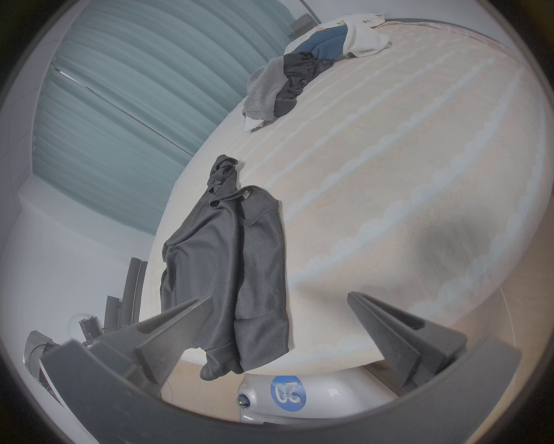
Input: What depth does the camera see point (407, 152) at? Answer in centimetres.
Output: 11.2 cm.
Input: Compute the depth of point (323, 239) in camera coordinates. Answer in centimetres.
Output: 14.2 cm.
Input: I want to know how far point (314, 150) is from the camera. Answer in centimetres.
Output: 20.3 cm.
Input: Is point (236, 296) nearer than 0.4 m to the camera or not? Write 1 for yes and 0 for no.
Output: 1
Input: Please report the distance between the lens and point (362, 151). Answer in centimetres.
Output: 14.8 cm.
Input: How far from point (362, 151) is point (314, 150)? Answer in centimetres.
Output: 7.4 cm.
